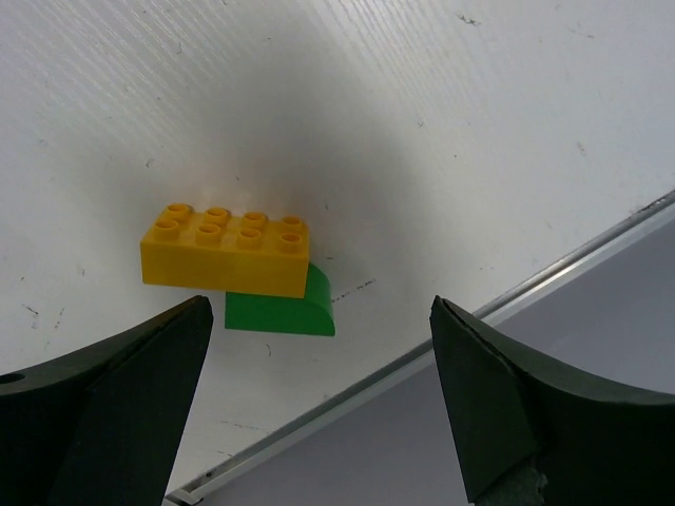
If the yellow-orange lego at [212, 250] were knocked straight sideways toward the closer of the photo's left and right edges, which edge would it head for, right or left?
left

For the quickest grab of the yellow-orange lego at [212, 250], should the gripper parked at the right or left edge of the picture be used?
left

